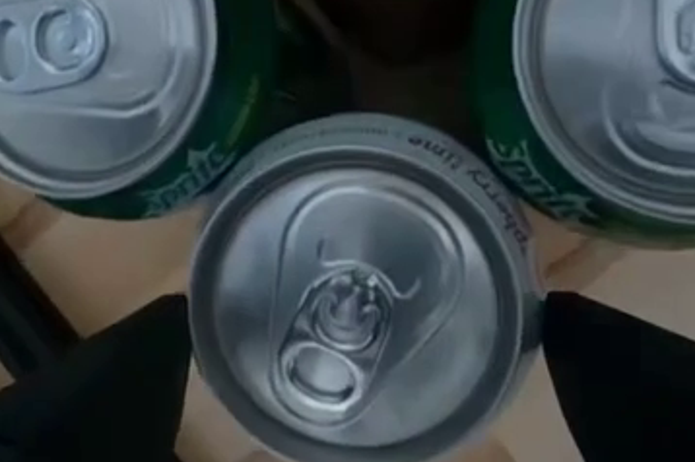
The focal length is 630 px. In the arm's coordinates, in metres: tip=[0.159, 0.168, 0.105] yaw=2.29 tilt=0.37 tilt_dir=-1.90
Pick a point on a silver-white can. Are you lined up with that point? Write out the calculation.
Silver-white can: pixel (365, 284)
Spot straight below the gripper: (361, 324)
Offset right in the image ≈ 0.002 m
Offset up in the image ≈ 0.008 m
Image right, in the arm's axes = (cos(yaw), sin(yaw)) = (cos(2.29), sin(2.29)) = (-0.659, 0.752)
Image up, in the arm's axes = (-sin(yaw), cos(yaw)) = (-0.752, -0.659)
Move = offset right × image right + offset up × image up = 0.002 × (-0.659, 0.752) + 0.008 × (-0.752, -0.659) = (-0.007, -0.004) m
New position = tip + move = (0.159, 0.168) + (-0.007, -0.004) = (0.152, 0.164) m
Distance to move = √((-0.007)² + (-0.004)²) = 0.008 m
Lined up (within 0.02 m)? 0.008 < 0.02, so yes
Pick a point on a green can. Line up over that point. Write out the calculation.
Green can: pixel (111, 39)
Spot straight below the gripper: (361, 324)
Offset right in the image ≈ -0.040 m
Offset up in the image ≈ 0.048 m
Image right, in the arm's axes = (cos(yaw), sin(yaw)) = (cos(2.29), sin(2.29)) = (-0.659, 0.752)
Image up, in the arm's axes = (-sin(yaw), cos(yaw)) = (-0.752, -0.659)
Move = offset right × image right + offset up × image up = -0.040 × (-0.659, 0.752) + 0.048 × (-0.752, -0.659) = (-0.010, -0.062) m
New position = tip + move = (0.159, 0.168) + (-0.010, -0.062) = (0.149, 0.106) m
Distance to move = √((-0.010)² + (-0.062)²) = 0.063 m
Lined up already (within 0.02 m)? 0.063 ≥ 0.02, so no
